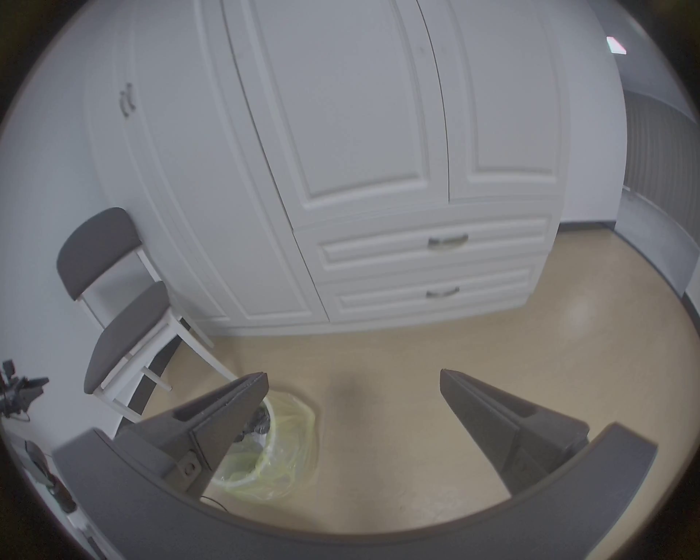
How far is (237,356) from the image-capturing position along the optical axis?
743 mm

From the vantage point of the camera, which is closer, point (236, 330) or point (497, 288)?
point (497, 288)

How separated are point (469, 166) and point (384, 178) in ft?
0.660

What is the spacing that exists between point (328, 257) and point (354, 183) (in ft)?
0.685

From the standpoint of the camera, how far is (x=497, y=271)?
506 millimetres

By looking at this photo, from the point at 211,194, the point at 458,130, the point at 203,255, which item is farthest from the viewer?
the point at 203,255

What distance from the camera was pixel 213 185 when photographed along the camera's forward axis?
39.5 centimetres

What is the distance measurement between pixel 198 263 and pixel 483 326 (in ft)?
3.484

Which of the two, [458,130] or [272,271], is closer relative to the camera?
[458,130]

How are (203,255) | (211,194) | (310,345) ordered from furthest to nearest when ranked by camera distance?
(310,345) → (203,255) → (211,194)

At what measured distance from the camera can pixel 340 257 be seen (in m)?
0.515

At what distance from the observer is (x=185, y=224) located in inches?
18.25

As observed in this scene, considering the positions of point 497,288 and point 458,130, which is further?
point 497,288

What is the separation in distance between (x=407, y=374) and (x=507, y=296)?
0.464m

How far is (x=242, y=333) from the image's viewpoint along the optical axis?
2.653 feet

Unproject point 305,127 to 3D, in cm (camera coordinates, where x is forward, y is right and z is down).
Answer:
(32.1, -9.1, -31.6)

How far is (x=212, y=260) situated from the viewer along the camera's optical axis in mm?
547

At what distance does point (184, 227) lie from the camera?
470mm

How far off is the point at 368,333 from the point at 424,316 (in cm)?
22.2

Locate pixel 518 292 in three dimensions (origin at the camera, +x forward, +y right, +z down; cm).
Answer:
(55.8, 62.9, 4.6)

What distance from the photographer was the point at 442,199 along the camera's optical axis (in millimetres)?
399

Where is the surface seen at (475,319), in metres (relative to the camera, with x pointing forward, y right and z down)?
(0.636, 0.481, 0.152)

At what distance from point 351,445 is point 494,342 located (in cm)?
56.6
